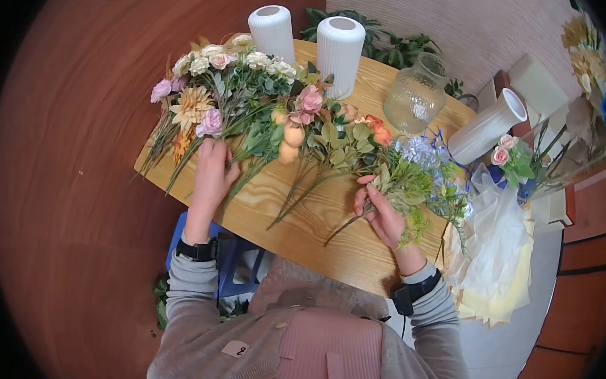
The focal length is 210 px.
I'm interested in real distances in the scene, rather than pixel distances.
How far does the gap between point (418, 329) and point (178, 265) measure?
0.468 m

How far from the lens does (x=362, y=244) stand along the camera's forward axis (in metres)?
0.404

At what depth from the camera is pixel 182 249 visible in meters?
0.329

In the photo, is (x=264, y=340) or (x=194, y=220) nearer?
(x=264, y=340)

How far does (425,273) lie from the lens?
31.7 cm

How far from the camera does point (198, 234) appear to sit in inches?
13.30

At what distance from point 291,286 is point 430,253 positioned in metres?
0.353

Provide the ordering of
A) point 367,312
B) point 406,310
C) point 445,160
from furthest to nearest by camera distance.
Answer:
point 367,312 → point 406,310 → point 445,160

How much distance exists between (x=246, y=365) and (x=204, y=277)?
21.6cm

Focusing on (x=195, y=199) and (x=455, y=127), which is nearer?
(x=195, y=199)

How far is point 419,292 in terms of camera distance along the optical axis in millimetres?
311

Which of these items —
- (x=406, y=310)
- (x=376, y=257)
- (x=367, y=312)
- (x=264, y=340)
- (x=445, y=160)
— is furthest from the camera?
(x=367, y=312)

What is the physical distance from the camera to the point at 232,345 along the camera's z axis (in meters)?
0.199

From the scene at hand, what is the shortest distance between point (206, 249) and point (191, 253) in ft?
0.105

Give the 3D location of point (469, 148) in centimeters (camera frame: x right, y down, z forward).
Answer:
(38.3, -9.6, 37.6)

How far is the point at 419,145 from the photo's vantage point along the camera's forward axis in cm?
30.9

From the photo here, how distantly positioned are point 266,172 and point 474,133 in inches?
18.61

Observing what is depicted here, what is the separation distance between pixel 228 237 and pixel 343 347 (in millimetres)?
288

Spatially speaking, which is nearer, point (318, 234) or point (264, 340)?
point (264, 340)

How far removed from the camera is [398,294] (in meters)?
0.316

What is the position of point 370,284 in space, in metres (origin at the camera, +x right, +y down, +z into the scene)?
(0.134, 0.190, 0.381)

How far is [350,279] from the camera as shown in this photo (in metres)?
0.389

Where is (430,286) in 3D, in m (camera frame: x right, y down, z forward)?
(0.229, 0.178, 0.307)
